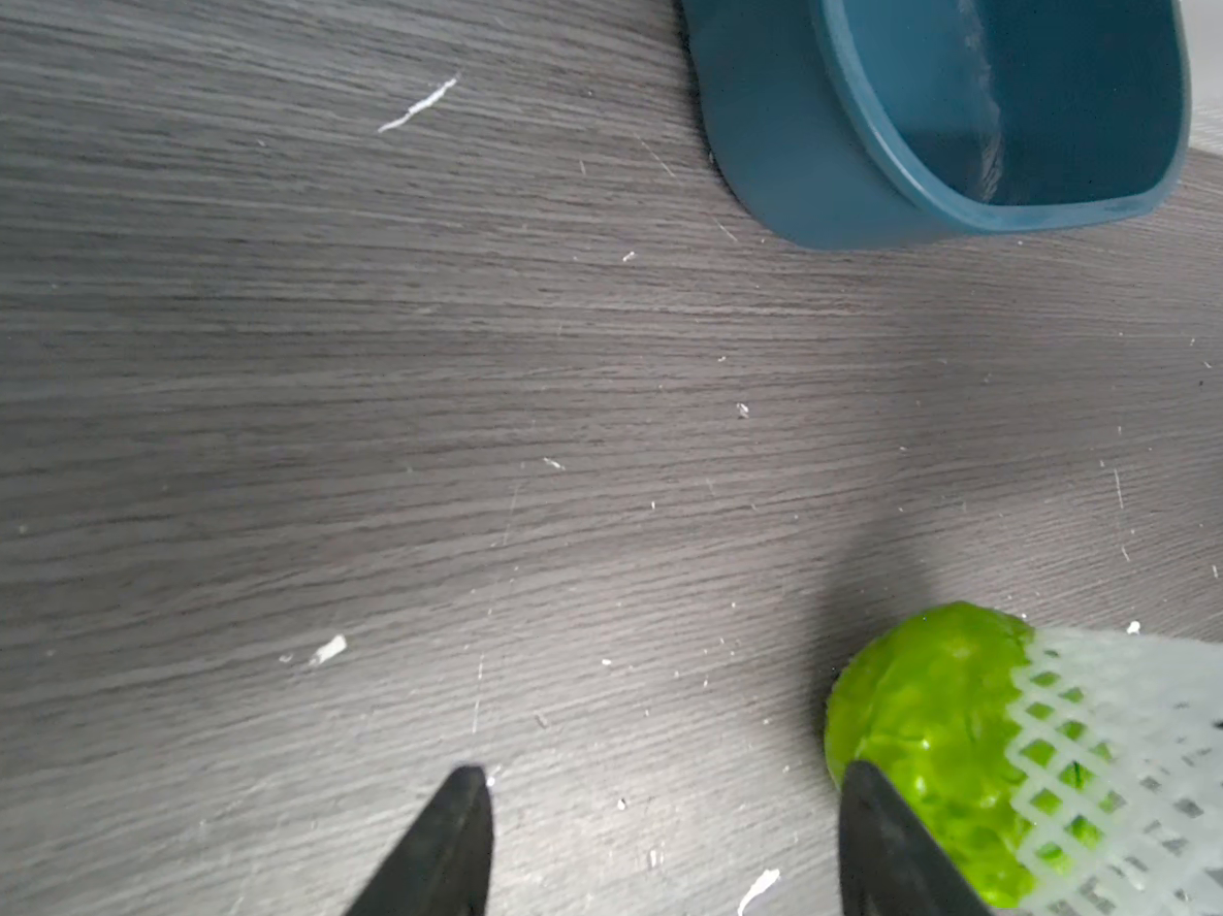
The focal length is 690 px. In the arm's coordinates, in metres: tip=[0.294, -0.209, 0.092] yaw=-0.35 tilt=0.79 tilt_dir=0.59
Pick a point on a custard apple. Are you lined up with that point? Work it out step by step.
Custard apple: pixel (921, 742)
Where the gripper would land if lowered straight down: (482, 691)
Error right in the image ~ 0.096 m
Error up in the image ~ -0.014 m
Image right, in the arm's axes = (cos(yaw), sin(yaw)) = (cos(-0.35), sin(-0.35)) = (0.939, -0.343)
Image up, in the arm's axes = (-sin(yaw), cos(yaw)) = (0.343, 0.939)
Move = error right * image right + error up * image up = 0.096 * (0.939, -0.343) + (-0.014) * (0.343, 0.939) = (0.085, -0.046) m
New position = tip + move = (0.294, -0.209) + (0.085, -0.046) = (0.379, -0.255) m
Length of the move = sqrt(0.085**2 + (-0.046)**2) = 0.097 m
Lined up (within 0.02 m)? 0.097 >= 0.02, so no
